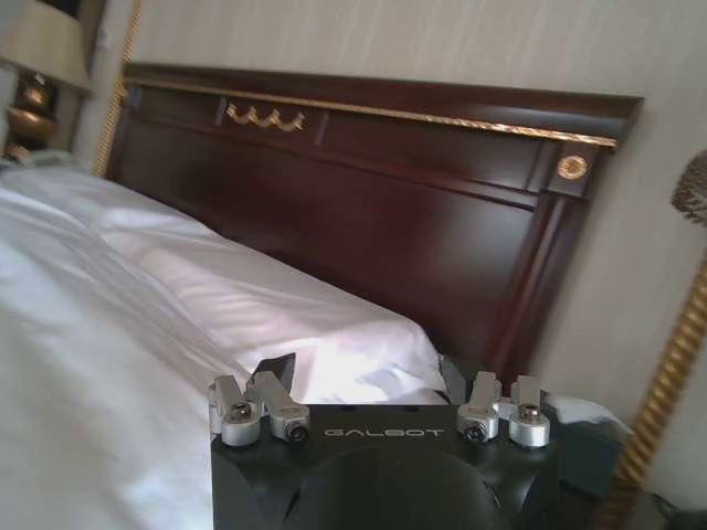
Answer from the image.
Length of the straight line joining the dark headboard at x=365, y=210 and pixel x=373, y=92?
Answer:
30.8 cm.
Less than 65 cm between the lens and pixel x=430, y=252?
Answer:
No.
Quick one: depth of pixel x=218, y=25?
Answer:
173.6 cm.
